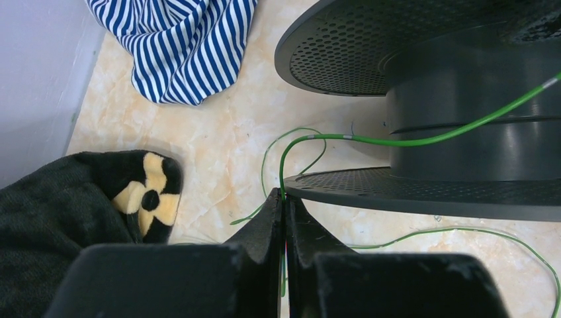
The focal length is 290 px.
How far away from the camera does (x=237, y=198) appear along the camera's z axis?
0.31 m

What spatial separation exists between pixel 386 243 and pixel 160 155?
0.824ft

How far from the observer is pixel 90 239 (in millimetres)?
306

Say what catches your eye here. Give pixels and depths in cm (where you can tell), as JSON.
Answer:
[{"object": "black spool", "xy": [464, 99], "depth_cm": 11.0}, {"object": "thin green cable", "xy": [397, 143]}]

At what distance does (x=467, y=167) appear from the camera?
112mm

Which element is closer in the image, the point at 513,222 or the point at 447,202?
the point at 447,202

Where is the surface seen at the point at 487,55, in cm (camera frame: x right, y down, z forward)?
(7.4, -3.8, 10.3)

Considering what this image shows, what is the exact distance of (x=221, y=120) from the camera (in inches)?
12.25

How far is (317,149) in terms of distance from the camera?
27.7cm

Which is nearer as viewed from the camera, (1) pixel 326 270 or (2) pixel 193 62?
(1) pixel 326 270

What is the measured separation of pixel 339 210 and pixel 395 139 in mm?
143

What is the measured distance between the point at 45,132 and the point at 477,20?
0.50 meters

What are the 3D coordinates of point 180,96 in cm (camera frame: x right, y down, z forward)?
(-11.0, -6.6, 30.1)

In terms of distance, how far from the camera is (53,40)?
356 millimetres

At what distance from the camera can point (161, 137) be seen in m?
0.34

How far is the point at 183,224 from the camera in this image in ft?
1.09

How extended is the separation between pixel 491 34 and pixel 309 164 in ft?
0.63

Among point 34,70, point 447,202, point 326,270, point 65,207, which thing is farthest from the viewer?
point 34,70
